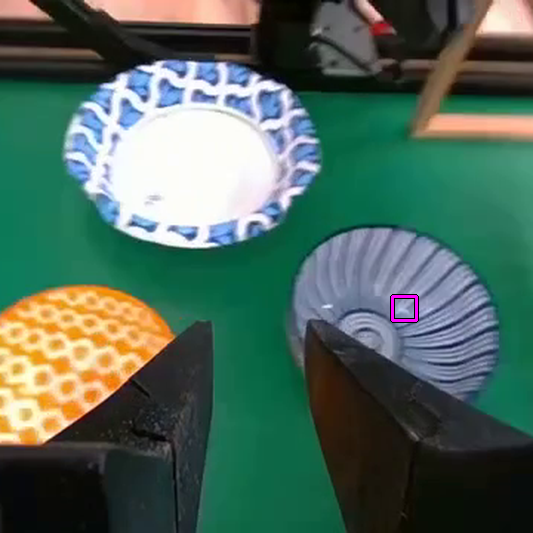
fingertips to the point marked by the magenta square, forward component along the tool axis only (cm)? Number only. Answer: 18.9
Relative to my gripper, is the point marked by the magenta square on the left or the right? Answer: right
